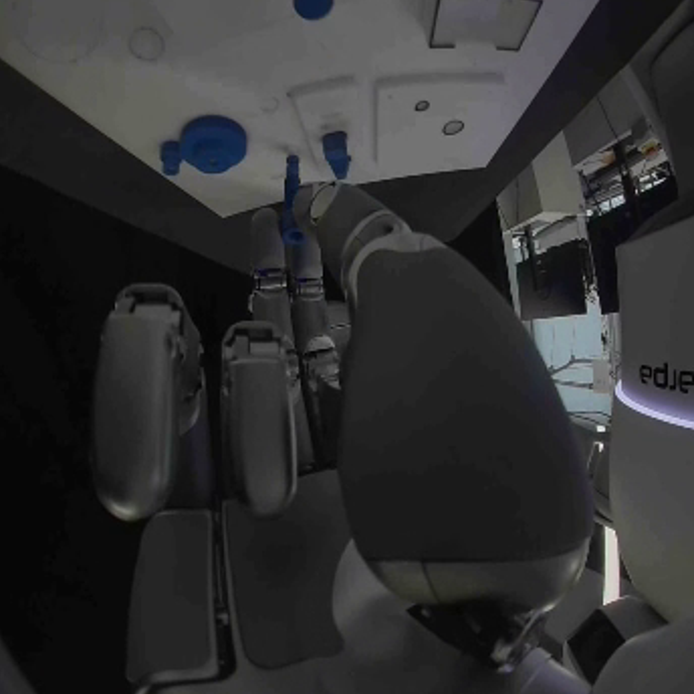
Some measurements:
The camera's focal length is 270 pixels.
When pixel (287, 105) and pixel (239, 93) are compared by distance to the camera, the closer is pixel (239, 93).
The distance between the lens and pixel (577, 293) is 47 inches.
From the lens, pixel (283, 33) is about 5 inches away.
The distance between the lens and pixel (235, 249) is 19 inches.
